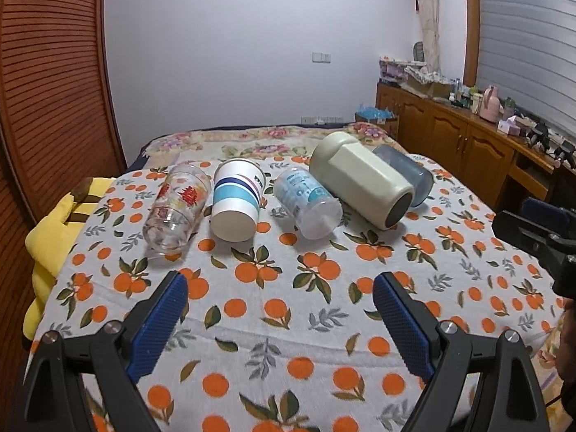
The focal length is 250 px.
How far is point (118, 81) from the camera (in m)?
1.694
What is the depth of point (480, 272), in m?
0.239
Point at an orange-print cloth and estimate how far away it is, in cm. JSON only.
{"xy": [279, 355], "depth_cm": 17.8}
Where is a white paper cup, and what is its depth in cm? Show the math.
Position in the image: (238, 178)
Edge pixels: (213, 197), (260, 202)
Size in pixels = sqrt((260 - 213)**2 + (202 - 197)**2) = 47 px
Physical size ~ 5.4 cm
Depth = focal length * physical size / size in pixels = 250 * 5.4 / 47 = 28.7 cm
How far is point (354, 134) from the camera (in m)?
1.409
